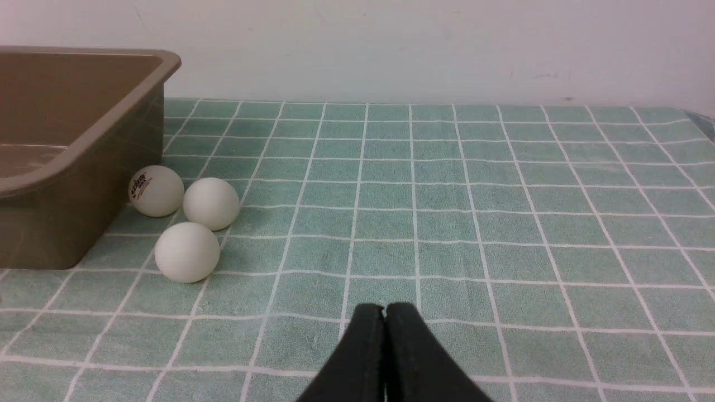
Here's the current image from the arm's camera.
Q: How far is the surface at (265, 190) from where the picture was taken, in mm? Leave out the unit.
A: 444
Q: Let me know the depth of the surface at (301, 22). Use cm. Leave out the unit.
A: 54.2
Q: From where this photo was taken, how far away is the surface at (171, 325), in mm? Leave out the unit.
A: 320
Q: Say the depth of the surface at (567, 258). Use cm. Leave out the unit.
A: 37.2
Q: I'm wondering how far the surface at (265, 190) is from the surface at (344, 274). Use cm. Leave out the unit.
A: 13.1
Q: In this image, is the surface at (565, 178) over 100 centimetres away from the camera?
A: no
